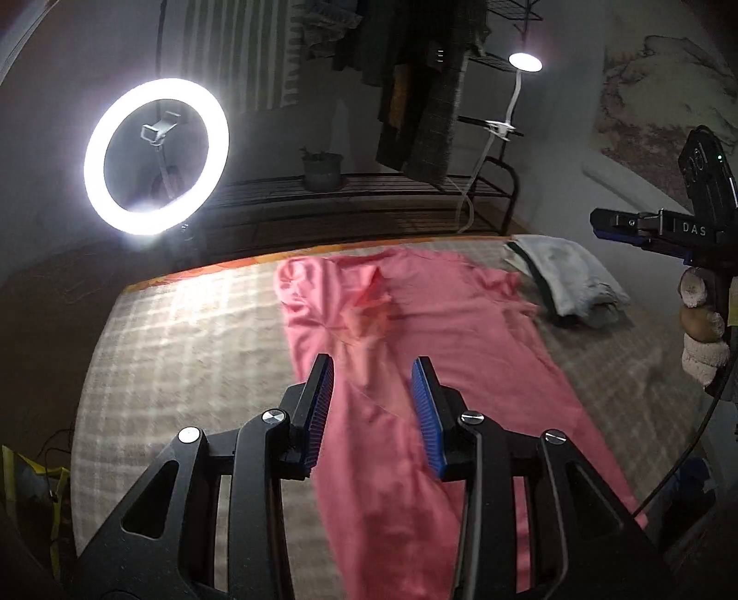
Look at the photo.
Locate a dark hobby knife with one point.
No dark hobby knife in view
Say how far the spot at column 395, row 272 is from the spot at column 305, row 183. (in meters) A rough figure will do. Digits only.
0.69
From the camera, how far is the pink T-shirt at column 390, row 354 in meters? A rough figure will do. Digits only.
0.34
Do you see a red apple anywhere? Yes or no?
No
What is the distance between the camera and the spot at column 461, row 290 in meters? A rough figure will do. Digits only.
0.46
